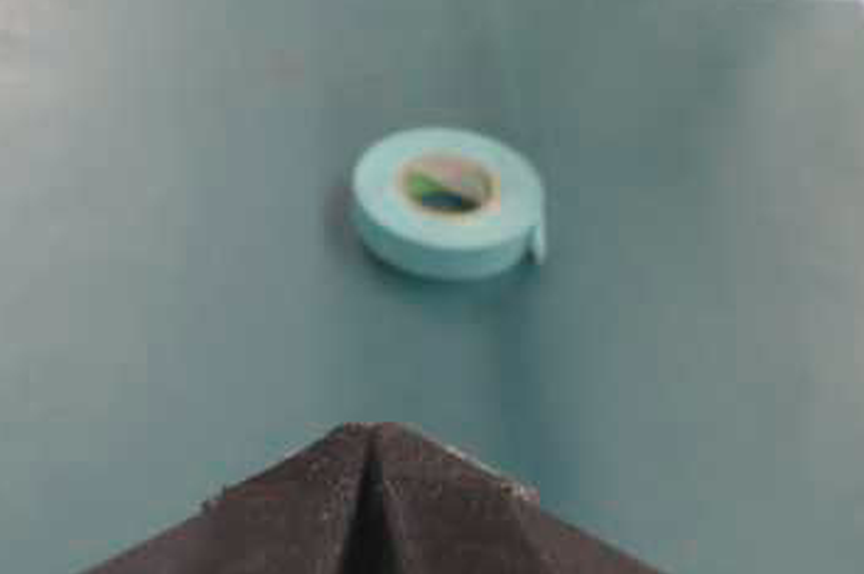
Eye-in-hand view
### What's the grasp width for the tape near column 450, row 202? Give it in metres.
0.052 m

